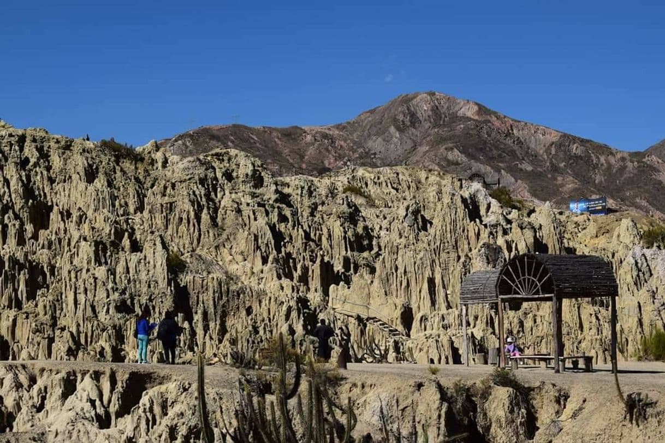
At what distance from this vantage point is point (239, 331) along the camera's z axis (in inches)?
1588

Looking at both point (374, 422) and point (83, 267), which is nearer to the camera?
point (374, 422)

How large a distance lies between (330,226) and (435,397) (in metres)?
29.6

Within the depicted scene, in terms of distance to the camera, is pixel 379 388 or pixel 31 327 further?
pixel 31 327

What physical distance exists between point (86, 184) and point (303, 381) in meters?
27.0

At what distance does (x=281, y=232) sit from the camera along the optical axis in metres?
49.8

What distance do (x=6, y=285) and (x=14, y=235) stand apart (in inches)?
154

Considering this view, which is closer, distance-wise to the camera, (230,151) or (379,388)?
(379,388)

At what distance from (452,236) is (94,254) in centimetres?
1863

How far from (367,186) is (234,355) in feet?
123

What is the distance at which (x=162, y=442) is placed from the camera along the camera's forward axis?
22.6 meters

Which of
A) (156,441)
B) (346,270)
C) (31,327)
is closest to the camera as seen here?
(156,441)

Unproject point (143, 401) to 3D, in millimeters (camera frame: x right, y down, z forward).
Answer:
(-4331, 4131, 23484)

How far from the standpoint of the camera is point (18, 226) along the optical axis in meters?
44.5

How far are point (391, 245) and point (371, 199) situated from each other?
11262 mm

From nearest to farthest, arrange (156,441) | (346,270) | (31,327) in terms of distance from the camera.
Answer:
(156,441) < (31,327) < (346,270)

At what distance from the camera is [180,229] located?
1911 inches

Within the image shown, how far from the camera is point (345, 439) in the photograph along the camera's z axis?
1723 cm

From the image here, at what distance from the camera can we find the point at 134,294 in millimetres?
41406

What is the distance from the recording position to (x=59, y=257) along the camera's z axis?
43.3m

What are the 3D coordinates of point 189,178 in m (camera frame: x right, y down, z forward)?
(-7.04, -2.11, 50.59)

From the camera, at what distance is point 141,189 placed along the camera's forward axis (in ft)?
162

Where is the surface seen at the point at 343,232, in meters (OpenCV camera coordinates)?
(0.57, 0.57, 51.81)
